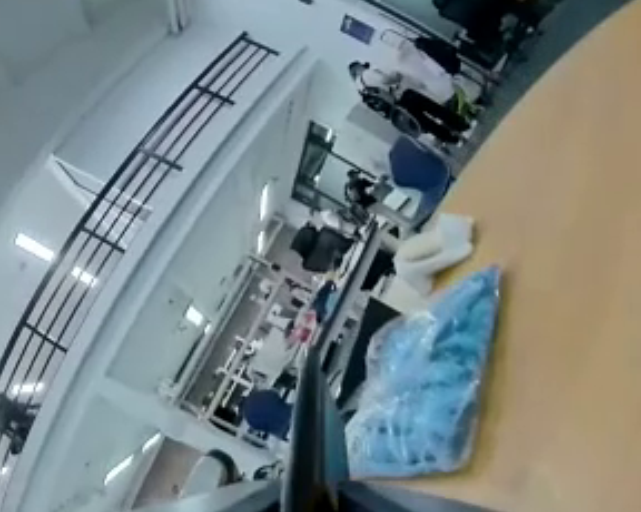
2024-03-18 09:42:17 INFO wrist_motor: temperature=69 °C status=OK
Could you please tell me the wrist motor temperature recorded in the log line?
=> 69 °C
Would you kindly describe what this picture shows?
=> A tilted view of a bright, cluttered indoor workspace shows a clear bag of blue items on a light wooden tabletop, with chairs, equipment and an upper-level railing in the background.
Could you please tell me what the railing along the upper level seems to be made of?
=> The railing seems to be made of dark metal bars.
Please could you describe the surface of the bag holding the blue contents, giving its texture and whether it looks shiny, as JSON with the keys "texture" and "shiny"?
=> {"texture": "wrinkled", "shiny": true}
Give me the direct distance from the spot at pixel 573,90 to the spot at pixel 308,399. [inches] Leave out the unit.
=> 26.2
